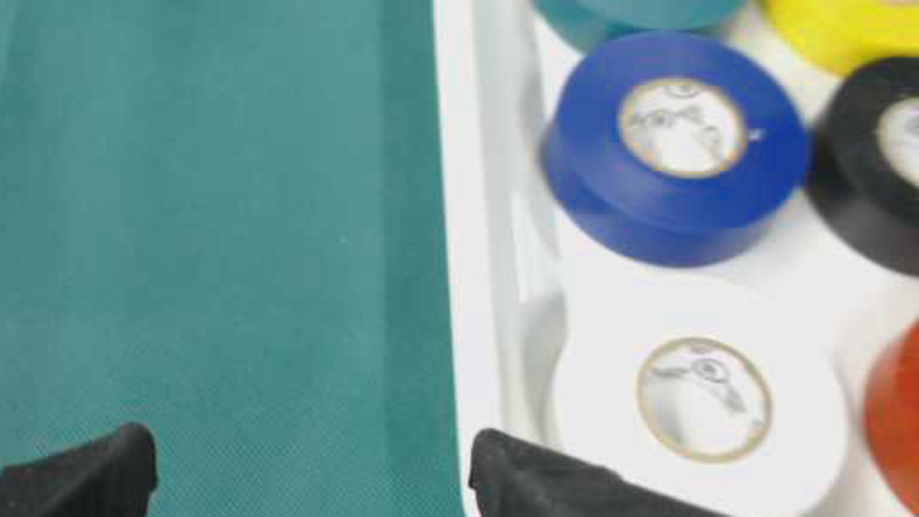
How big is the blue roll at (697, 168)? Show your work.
Real span ≈ 7.3 cm
Endpoints: (571, 74), (767, 220)
Span in the image = √((767 - 571)² + (220 - 74)²) = 244 px
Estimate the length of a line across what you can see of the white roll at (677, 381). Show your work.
Real span ≈ 7.6 cm
Endpoints: (568, 345), (847, 438)
Span in the image = √((847 - 568)² + (438 - 345)²) = 294 px
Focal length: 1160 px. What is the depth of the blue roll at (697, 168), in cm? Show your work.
Distance = focal length · real span / span in the image = 1160 · 7.3 / 244 = 34.7 cm
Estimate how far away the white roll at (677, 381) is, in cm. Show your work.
Distance = focal length · real span / span in the image = 1160 · 7.6 / 294 = 30.0 cm
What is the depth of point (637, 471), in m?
0.29
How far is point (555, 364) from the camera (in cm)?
32.9
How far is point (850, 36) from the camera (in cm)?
36.7
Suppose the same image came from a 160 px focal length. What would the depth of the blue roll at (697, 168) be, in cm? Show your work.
Distance = focal length · real span / span in the image = 160 · 7.3 / 244 = 4.8 cm
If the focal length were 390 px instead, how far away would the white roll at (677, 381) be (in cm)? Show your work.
Distance = focal length · real span / span in the image = 390 · 7.6 / 294 = 10.1 cm
